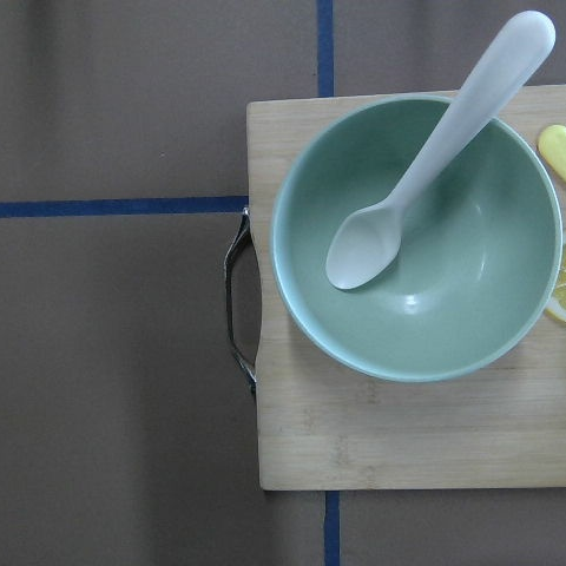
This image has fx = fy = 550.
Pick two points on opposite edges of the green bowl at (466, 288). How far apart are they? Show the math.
Real span: about 13.5 cm
Opposite edges: (282, 185), (549, 295)
Apparent span = sqrt((549 - 282)^2 + (295 - 185)^2) = 289 px
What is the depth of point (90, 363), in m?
0.356
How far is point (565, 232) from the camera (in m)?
0.322
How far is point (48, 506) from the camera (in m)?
0.359
